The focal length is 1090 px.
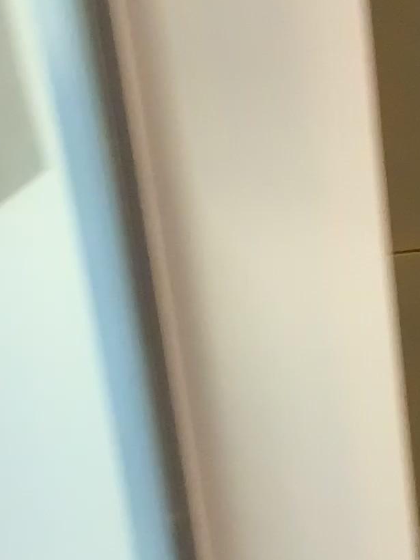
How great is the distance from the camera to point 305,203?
1.20 meters

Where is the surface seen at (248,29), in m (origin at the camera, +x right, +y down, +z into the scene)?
(0.04, -0.27, 1.15)

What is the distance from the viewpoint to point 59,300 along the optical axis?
0.89 meters

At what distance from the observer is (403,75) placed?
1.52m

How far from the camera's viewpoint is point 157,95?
1182 millimetres

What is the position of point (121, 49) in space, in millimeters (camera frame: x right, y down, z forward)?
(-95, -246, 1176)

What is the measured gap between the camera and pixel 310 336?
1.25 m

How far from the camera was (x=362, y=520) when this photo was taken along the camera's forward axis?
133 cm

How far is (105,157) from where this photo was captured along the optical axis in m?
1.19

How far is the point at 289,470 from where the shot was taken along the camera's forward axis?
4.30ft

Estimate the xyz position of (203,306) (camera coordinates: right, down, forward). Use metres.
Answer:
(-0.01, 0.03, 1.25)

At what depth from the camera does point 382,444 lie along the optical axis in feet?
4.32
